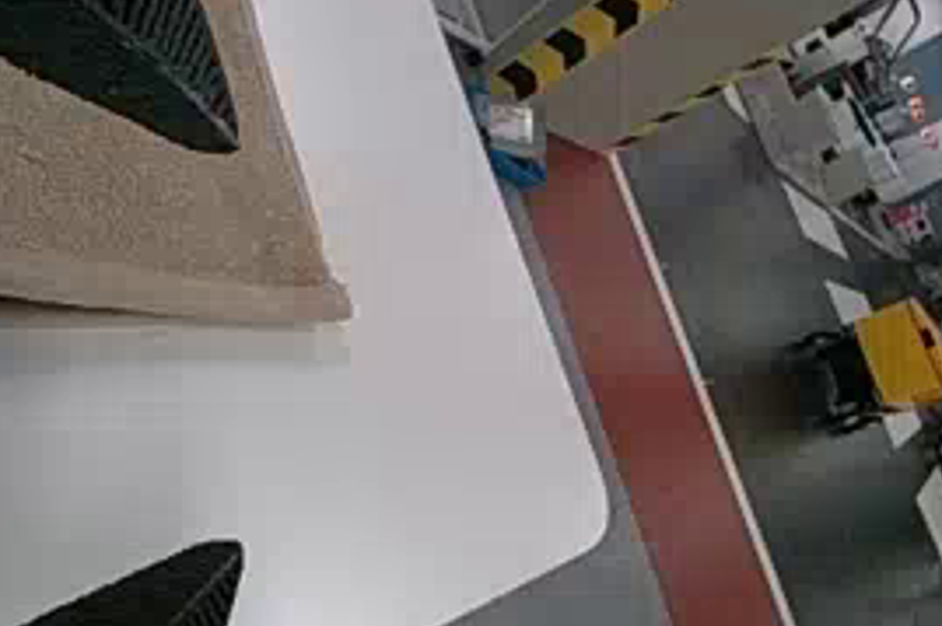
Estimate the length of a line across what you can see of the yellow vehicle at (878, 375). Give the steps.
True span ≈ 51.9 cm
Opposite edges: (861, 323), (890, 409)
Span in the image = √((890 − 861)² + (409 − 323)²) = 91 px
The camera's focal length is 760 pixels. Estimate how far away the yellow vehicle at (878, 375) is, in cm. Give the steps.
Distance from the camera = focal length × true span / span in the image = 760 × 51.9 / 91 = 433.5 cm
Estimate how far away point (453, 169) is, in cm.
47.8
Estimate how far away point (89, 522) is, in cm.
23.0
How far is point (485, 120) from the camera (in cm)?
220.7
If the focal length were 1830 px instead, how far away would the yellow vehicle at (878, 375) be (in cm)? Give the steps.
Distance from the camera = focal length × true span / span in the image = 1830 × 51.9 / 91 = 1043.7 cm
